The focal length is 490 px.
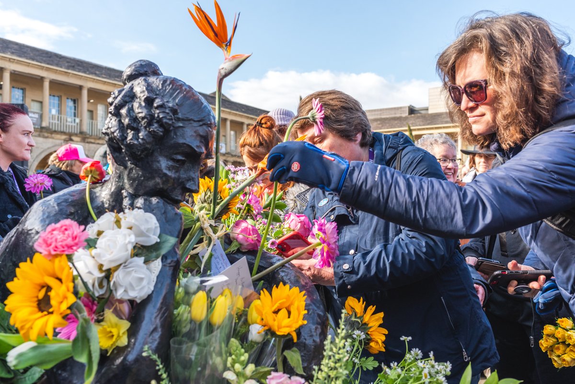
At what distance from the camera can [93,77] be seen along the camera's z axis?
34.5 m

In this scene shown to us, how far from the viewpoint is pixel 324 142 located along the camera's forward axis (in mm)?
2289

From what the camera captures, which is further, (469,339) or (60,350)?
(469,339)

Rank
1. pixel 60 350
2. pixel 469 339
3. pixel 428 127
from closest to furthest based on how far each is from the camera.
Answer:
pixel 60 350 → pixel 469 339 → pixel 428 127

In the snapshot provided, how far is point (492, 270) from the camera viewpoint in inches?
118

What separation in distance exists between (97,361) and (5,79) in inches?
1362

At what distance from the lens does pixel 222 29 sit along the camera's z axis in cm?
113

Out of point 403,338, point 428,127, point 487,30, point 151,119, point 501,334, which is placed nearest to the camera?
point 151,119

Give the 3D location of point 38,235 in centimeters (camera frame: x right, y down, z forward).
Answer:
(-53, 9, 104)

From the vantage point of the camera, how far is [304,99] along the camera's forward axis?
238 centimetres

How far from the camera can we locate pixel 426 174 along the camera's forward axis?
6.61 feet

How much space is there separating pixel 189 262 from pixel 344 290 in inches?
36.4

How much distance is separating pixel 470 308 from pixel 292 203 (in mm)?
1084

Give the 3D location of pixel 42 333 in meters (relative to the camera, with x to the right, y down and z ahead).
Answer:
(-0.41, 0.24, 0.82)

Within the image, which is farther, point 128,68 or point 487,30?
point 487,30

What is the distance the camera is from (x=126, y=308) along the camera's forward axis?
0.96 meters

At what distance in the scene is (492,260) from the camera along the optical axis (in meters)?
3.15

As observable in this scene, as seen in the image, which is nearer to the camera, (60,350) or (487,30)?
(60,350)

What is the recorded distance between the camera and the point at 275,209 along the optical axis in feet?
5.42

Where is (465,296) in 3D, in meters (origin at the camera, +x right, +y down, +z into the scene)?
(0.75, 0.44, 2.07)

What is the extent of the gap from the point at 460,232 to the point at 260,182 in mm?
936

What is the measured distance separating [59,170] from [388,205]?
4091 mm

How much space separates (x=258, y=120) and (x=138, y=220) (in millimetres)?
2858
